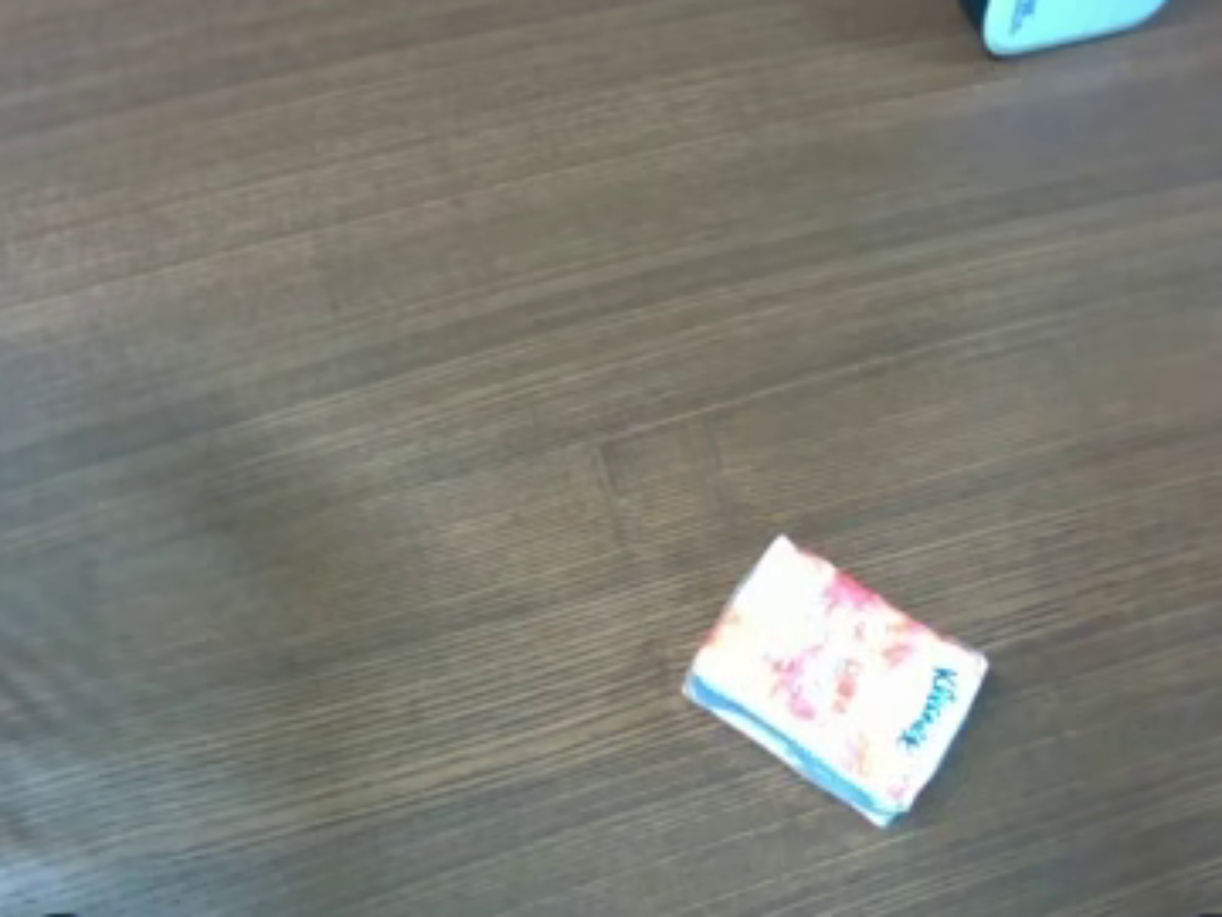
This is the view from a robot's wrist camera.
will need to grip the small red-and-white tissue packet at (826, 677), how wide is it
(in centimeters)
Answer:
7.4 centimeters.
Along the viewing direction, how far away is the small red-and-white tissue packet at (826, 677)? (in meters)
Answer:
0.316 meters.
